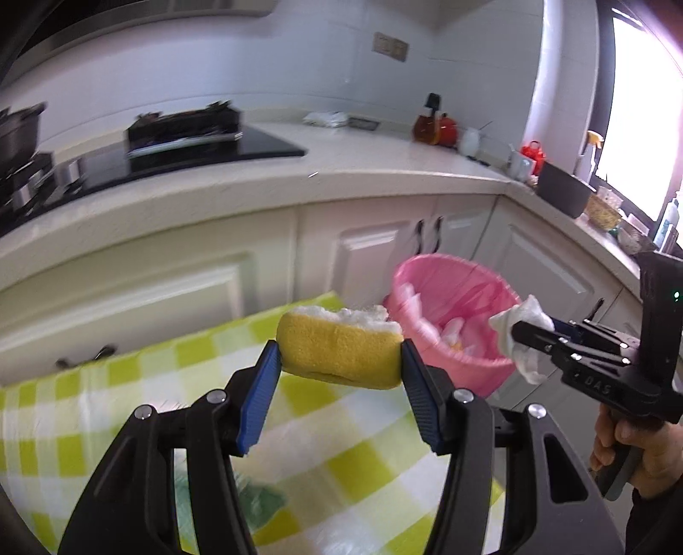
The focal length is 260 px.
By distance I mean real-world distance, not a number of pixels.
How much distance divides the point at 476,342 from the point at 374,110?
2.975 ft

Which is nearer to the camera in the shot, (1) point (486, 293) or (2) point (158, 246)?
(2) point (158, 246)

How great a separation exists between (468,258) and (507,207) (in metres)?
0.21

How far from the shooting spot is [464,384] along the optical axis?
288 millimetres

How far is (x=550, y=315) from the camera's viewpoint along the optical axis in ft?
1.83

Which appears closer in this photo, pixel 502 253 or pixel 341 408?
pixel 341 408

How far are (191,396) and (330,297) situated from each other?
25.7 centimetres

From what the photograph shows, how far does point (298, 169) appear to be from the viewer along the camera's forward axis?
10.86 inches

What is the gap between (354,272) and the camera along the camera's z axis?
47.7 cm

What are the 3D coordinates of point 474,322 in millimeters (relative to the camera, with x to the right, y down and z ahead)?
(262, 81, 466)

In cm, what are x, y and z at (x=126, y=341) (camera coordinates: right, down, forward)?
(-30.9, 8.7, 28.1)

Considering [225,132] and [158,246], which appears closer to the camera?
[158,246]

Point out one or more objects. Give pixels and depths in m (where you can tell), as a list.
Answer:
- checked table (128, 406)
- bin (453, 308): 0.490 m
- tissue (529, 312): 0.187 m
- yellow sponge (340, 352): 0.117 m

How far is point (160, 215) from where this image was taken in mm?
204

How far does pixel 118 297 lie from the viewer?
0.24 meters

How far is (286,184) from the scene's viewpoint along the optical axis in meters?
0.27

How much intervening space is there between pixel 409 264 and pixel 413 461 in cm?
28.8

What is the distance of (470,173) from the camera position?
469 mm
